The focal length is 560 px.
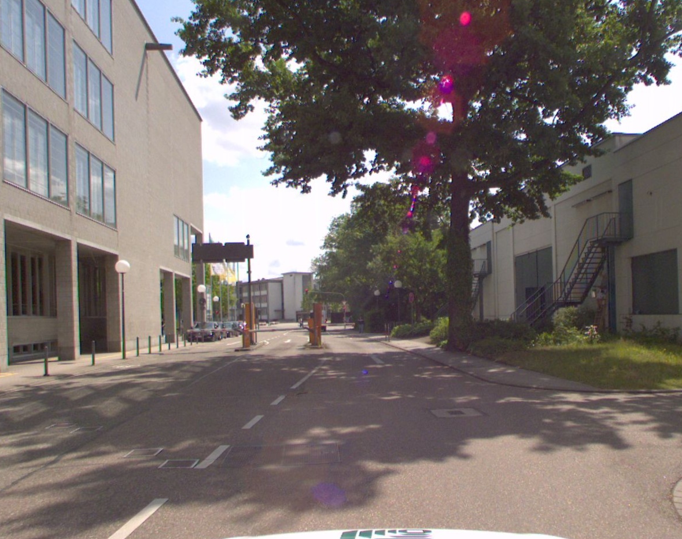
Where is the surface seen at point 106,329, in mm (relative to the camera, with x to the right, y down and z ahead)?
(-11334, 2953, 27979)

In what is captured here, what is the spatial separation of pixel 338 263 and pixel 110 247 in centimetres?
4379

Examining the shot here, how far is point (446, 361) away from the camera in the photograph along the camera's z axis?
16.7 metres

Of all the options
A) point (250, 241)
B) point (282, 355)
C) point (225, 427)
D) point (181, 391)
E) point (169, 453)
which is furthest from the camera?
point (250, 241)

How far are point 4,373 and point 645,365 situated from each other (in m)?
17.8

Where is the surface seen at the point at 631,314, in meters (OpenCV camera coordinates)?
(11.63, 1.75, 21.57)

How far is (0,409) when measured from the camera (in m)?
10.6

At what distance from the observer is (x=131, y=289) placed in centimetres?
3041

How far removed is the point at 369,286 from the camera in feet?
191

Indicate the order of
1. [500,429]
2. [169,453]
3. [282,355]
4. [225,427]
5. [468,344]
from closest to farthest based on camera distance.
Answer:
[169,453]
[500,429]
[225,427]
[468,344]
[282,355]

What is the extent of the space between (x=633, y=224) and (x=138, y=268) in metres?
24.9

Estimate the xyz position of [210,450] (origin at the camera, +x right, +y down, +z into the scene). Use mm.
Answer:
(-1503, 2087, 6486)

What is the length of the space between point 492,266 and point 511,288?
3609mm

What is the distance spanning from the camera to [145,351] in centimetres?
2748

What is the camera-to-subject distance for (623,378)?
11.1 metres

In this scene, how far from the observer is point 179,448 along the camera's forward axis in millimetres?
6480

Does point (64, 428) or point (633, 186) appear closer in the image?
point (64, 428)

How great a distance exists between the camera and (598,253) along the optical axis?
965 inches

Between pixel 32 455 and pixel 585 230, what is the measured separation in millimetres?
24725

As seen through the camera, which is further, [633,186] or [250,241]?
[250,241]

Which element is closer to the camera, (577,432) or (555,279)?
(577,432)

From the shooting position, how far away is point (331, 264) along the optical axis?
7420 cm

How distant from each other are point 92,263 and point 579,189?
25.9 meters
